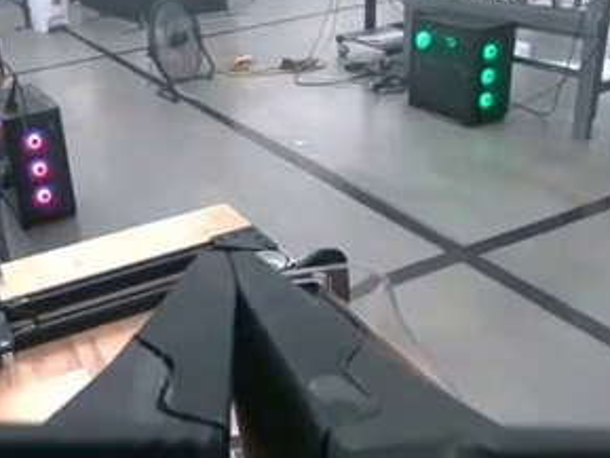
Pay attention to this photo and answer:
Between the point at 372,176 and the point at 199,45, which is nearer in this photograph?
the point at 372,176

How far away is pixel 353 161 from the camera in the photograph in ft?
10.864

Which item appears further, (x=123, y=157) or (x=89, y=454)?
(x=123, y=157)

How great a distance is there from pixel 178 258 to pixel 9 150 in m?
2.066

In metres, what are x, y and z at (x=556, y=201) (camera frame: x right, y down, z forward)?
(0.957, -0.117, 2.911)

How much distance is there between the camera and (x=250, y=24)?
5.393 meters

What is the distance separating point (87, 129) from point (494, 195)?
2187 mm

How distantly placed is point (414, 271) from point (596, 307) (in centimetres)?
53.6

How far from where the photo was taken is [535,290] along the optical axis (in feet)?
7.726

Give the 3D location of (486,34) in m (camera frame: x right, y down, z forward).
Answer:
(0.883, -0.976, 3.576)

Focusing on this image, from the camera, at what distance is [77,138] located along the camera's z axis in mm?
3657

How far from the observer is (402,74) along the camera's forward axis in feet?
14.240

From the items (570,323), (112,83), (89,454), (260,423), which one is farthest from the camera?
(112,83)

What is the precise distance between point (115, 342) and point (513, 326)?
1715 mm

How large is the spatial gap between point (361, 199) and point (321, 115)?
3.544 ft

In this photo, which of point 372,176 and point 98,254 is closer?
point 98,254

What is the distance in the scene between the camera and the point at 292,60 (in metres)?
4.753

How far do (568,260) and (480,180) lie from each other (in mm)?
677

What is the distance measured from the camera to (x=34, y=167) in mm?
2642

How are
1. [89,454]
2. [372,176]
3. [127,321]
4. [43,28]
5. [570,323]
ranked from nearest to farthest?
[89,454] → [127,321] → [570,323] → [372,176] → [43,28]

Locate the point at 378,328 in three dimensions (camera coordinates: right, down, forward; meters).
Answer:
(0.067, 0.095, 0.700)

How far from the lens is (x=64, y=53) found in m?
5.014

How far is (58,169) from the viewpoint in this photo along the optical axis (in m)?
2.710
